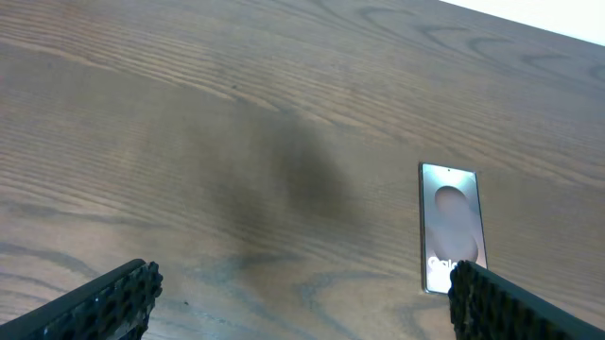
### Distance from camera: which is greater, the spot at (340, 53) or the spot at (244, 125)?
The spot at (340, 53)

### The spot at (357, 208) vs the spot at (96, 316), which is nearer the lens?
The spot at (96, 316)

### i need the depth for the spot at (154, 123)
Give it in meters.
0.376 m

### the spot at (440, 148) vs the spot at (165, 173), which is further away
The spot at (440, 148)

